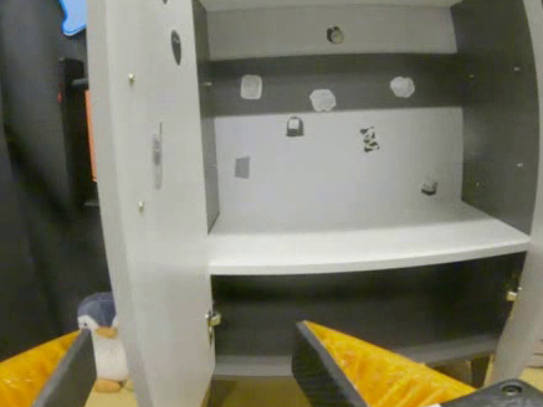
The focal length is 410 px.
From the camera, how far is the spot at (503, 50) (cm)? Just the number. 48.4
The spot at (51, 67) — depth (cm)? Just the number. 87.0
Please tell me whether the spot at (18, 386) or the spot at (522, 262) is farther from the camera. spot at (522, 262)
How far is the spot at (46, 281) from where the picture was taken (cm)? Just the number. 103.6
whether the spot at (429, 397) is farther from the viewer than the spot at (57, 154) no
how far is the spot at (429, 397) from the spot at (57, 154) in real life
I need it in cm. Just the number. 105.4
